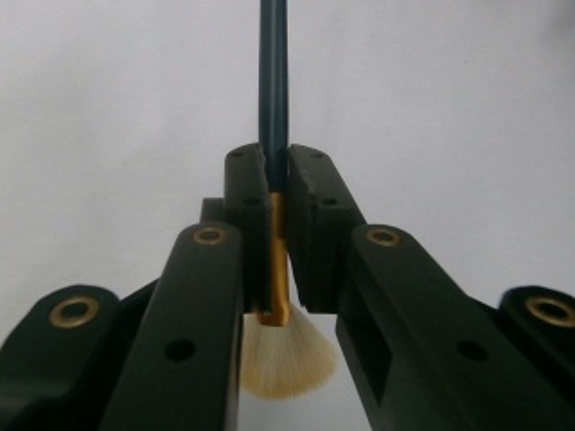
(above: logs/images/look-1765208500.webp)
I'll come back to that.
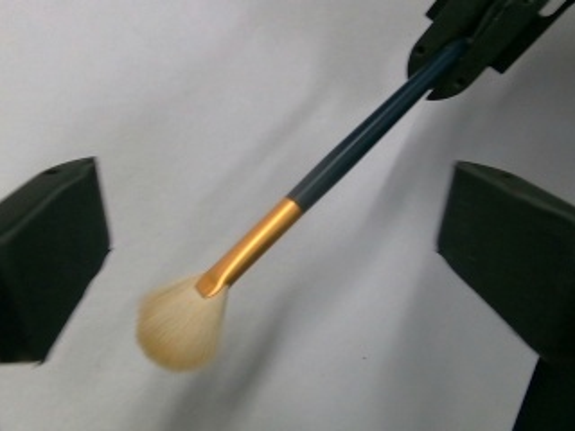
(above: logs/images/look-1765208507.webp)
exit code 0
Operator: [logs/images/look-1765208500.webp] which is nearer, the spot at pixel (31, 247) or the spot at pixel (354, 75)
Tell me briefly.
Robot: The closer one is the spot at pixel (31, 247).
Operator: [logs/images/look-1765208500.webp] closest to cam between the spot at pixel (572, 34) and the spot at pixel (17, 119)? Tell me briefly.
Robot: That's the spot at pixel (17, 119).
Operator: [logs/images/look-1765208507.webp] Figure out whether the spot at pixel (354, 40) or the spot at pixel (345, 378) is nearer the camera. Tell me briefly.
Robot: The spot at pixel (345, 378) is the nearer one.
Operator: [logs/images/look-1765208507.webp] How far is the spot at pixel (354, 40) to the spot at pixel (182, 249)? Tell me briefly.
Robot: Approximately 5.7 in.
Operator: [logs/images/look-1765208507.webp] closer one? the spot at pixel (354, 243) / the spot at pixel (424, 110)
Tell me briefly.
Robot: The spot at pixel (354, 243).
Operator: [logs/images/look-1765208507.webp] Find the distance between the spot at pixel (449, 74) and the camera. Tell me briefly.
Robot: That's 5.3 in.
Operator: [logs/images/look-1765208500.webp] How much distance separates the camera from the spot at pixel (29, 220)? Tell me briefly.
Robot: Looks like 6.0 in.
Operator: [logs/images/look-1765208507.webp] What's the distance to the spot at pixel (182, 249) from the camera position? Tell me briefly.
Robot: 6.6 in or so.
